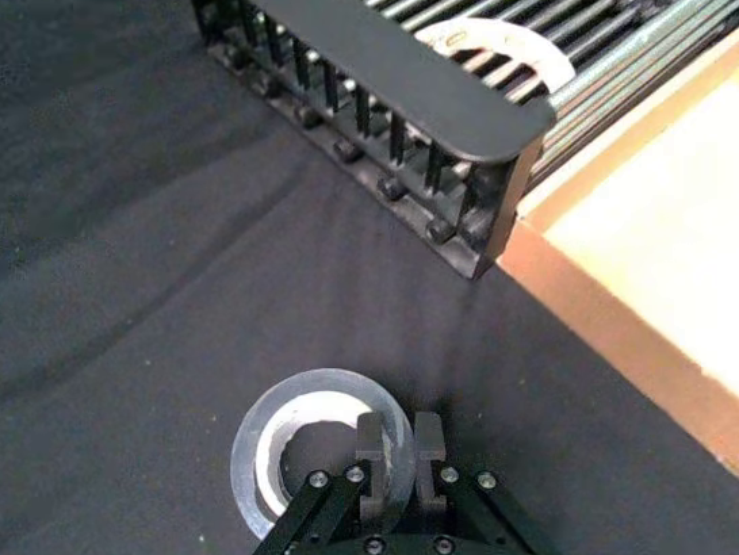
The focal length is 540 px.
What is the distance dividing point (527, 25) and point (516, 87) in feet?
0.171

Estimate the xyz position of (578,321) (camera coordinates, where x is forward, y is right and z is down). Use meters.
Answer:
(0.216, 0.085, 0.018)

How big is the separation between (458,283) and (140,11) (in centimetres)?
27.7

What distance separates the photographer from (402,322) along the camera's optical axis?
0.744ft

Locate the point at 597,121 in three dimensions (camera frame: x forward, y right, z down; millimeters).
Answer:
(223, 97, -67)

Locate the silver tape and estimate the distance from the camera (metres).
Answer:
[318,454], 0.199 metres

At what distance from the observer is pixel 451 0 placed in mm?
318

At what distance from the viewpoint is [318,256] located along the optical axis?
0.244 meters

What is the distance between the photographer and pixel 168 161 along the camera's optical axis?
27.5 cm

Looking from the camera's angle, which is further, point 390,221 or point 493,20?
point 493,20

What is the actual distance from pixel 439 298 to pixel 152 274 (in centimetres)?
12.9

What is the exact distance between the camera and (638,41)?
19.9cm

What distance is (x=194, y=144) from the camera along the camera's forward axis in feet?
0.923

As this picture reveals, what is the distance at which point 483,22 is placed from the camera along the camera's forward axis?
28.7cm

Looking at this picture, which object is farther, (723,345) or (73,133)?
(73,133)

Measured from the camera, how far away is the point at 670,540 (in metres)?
0.183

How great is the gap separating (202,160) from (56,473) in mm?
156

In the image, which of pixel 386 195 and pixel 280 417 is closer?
pixel 280 417
